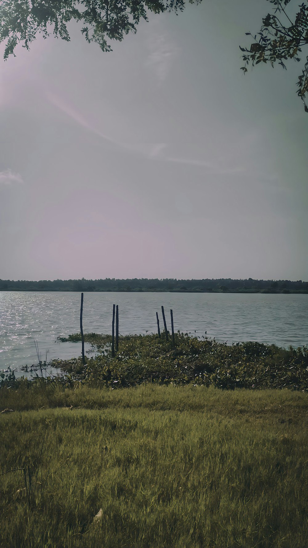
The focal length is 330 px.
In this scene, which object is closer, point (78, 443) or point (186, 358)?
point (78, 443)

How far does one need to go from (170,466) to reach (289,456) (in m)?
2.28

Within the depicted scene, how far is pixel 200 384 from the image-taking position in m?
15.0

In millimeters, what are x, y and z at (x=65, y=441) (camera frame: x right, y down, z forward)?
(-1787, 3361, 6594)

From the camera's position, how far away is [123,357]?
2158 cm

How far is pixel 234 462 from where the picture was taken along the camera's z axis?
569 centimetres

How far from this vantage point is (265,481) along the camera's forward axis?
514 cm

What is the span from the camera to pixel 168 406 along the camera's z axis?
10438mm

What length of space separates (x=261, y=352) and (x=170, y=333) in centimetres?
1140

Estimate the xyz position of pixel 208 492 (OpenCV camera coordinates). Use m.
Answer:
(0.79, 3.15, 4.73)

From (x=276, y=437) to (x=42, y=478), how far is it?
15.7ft

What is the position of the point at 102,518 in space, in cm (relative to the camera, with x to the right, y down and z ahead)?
(-65, 309, 414)

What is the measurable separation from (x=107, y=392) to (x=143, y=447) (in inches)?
265

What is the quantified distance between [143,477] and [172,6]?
47.8 ft

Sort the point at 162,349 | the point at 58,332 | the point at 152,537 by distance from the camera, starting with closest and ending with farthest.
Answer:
the point at 152,537 → the point at 162,349 → the point at 58,332

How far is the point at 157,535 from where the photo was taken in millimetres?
3902

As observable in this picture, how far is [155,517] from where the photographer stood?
415cm

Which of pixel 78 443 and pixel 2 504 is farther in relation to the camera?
pixel 78 443

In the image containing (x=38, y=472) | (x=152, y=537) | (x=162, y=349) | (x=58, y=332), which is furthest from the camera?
(x=58, y=332)

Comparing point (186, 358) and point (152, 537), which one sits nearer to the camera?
point (152, 537)

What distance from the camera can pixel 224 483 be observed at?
16.4 ft

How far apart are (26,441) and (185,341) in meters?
18.8

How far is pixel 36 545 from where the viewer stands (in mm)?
3666
